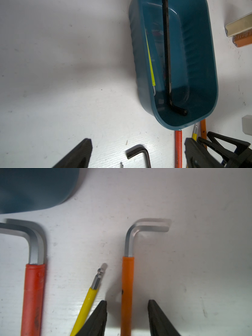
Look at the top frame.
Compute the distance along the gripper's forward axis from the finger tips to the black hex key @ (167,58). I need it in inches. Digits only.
5.9
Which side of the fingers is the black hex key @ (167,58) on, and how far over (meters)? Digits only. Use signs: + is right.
0.060
